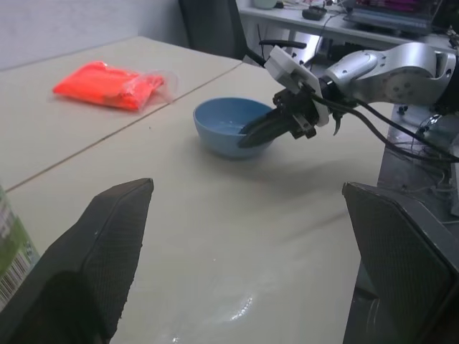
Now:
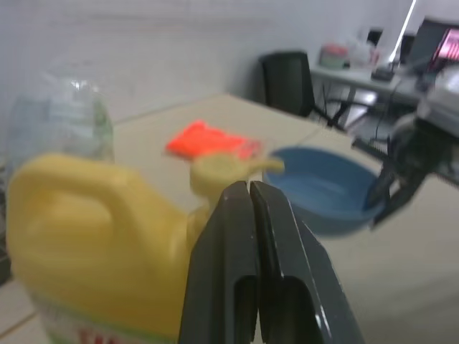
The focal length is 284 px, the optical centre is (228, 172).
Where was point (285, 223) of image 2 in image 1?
on the gripper
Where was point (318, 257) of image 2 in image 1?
on the gripper
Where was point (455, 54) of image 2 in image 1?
out of view
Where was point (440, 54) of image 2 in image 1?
out of view
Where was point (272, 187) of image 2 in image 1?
on the gripper
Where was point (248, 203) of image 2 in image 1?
on the gripper
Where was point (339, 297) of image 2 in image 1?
on the gripper
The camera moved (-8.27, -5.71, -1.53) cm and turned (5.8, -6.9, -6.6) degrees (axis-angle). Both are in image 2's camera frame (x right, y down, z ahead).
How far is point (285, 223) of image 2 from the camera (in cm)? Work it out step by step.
Same point in image 1: it moves with the camera, so can't triangulate
Estimated depth ≈ 6.8 cm
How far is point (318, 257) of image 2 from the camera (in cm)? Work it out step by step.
Same point in image 1: it moves with the camera, so can't triangulate
Estimated depth ≈ 6.4 cm
